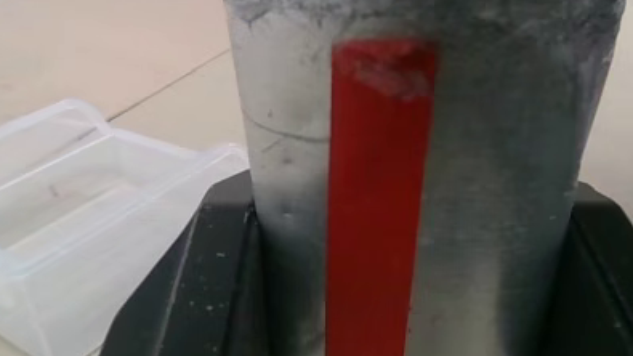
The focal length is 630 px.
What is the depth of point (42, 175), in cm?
27.9
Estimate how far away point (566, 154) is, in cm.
6.7
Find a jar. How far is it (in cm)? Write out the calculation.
Pixel: (412, 228)
Edge pixels: (251, 169), (585, 141)
Apparent span = sqrt((585 - 251)^2 + (169 - 141)^2) = 335 px
True span: about 3.7 cm
Depth = focal length * true span / apparent span = 630 * 3.7 / 335 = 7.0 cm
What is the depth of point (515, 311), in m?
0.075
